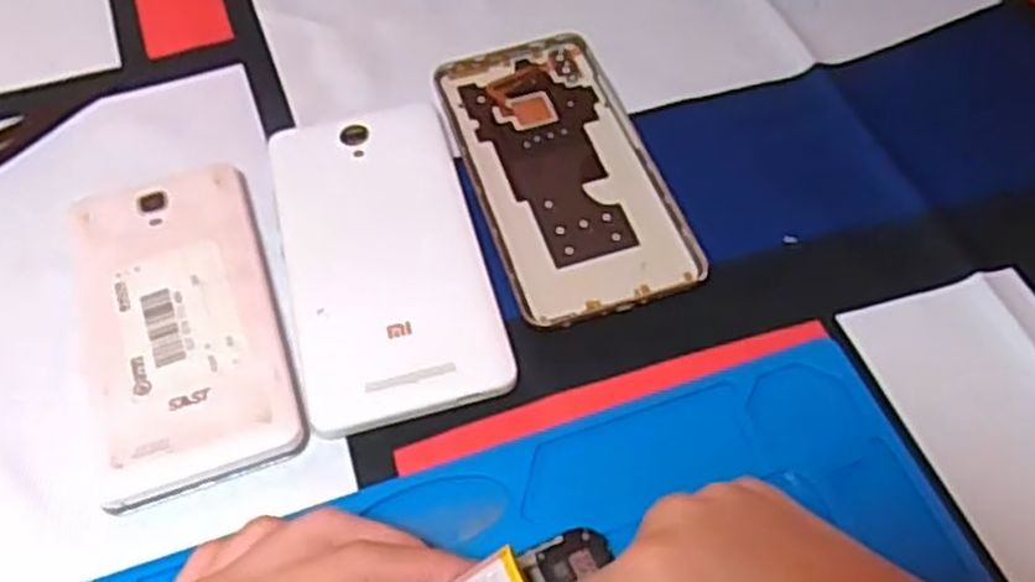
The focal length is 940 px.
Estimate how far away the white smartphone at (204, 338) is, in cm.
35.6
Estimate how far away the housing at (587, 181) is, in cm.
40.0
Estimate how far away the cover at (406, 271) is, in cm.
37.2
